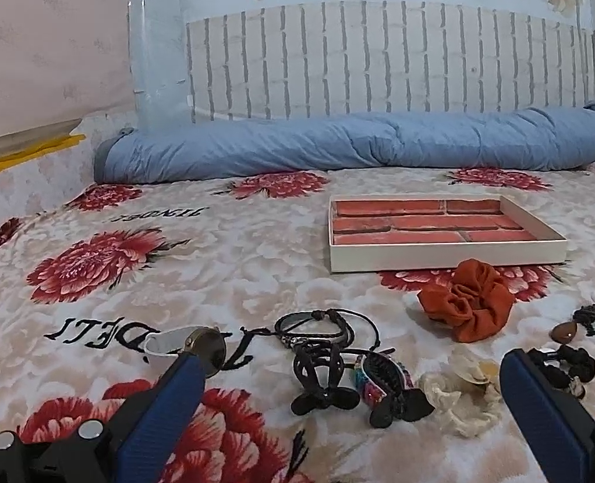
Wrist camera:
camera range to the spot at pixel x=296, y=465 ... 0.19 meters
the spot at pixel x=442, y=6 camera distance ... 1.16 meters
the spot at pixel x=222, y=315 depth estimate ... 0.37 meters
